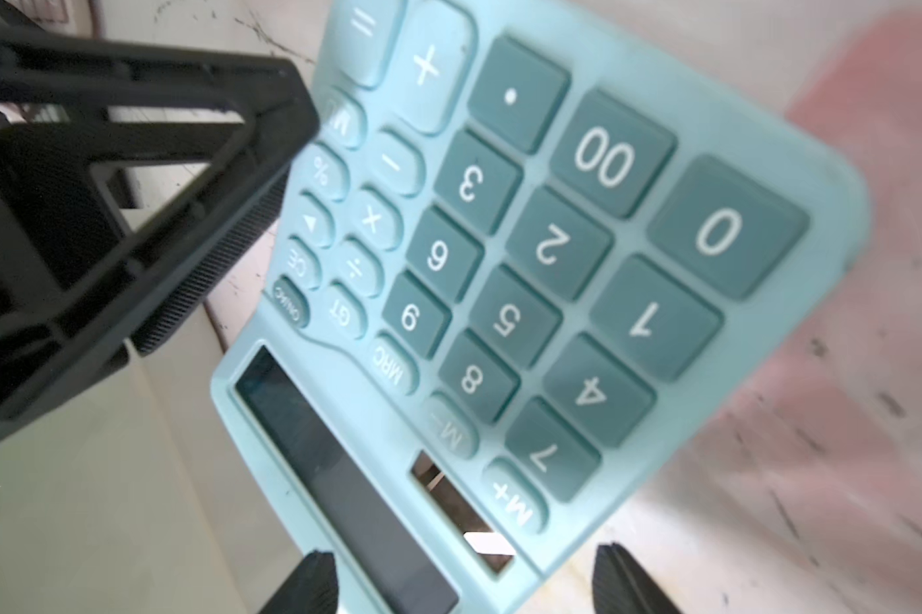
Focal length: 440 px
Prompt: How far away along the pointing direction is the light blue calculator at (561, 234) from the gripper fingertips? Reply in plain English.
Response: Around 1.8 centimetres forward.

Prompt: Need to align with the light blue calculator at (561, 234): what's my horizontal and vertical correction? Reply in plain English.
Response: Go 1.8 centimetres to the right and 6.4 centimetres up.

